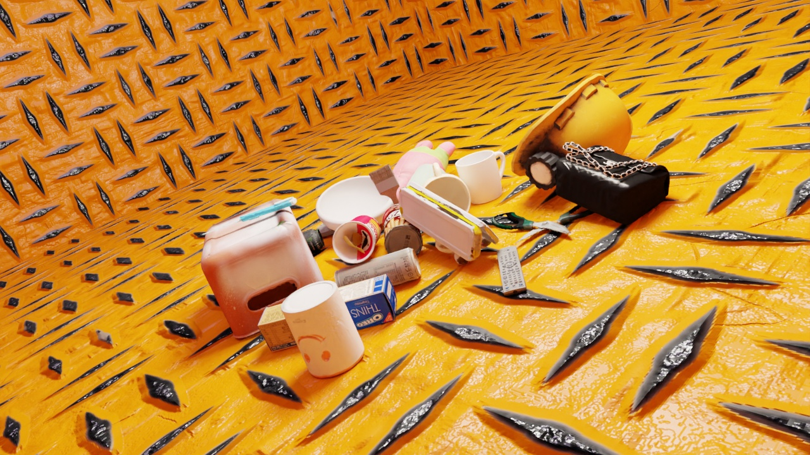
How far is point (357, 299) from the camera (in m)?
0.855
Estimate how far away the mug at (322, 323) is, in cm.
78.7
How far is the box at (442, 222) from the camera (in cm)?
96.5
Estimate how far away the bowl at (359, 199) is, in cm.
127.6
